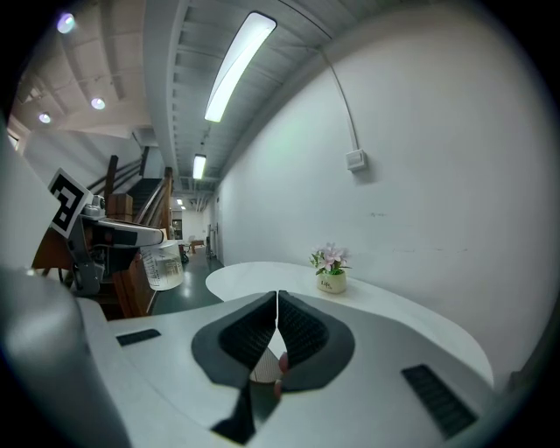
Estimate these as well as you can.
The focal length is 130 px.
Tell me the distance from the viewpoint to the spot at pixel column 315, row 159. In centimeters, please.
About 78.1 centimeters from the camera.
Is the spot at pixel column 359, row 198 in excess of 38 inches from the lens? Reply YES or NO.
NO.
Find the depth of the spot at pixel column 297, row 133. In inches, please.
35.8 inches or so.
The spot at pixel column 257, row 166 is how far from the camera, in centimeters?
It's 146.0 centimeters away.
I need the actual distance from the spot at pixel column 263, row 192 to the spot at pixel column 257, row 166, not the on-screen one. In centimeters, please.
Estimated: 38.8 centimeters.
